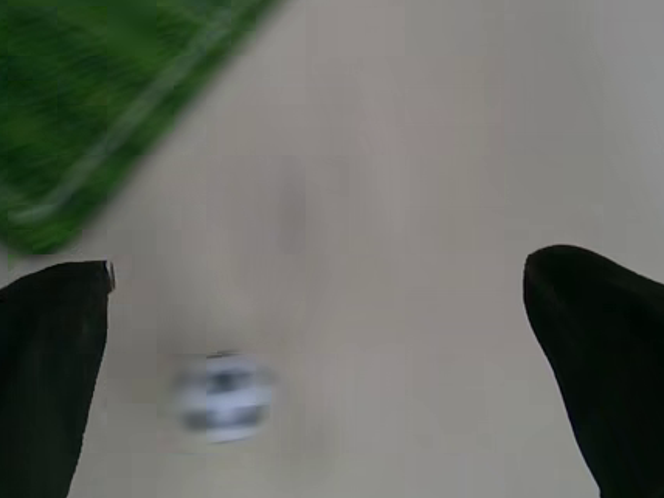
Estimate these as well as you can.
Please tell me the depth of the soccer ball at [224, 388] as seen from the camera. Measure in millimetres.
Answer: 165
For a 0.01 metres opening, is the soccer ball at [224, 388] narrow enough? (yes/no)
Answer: No.
